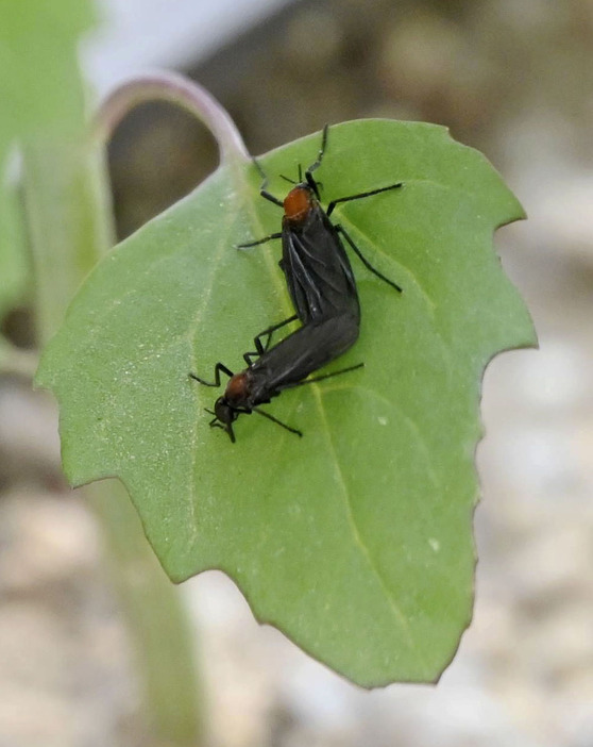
To pick up the green leaf at x=366, y=427, how wide is it across?
=> roughly 21 millimetres
the mating insect pair how wide
=> roughly 6 millimetres
Before I go further, how long is the mating insect pair?
=> roughly 14 millimetres
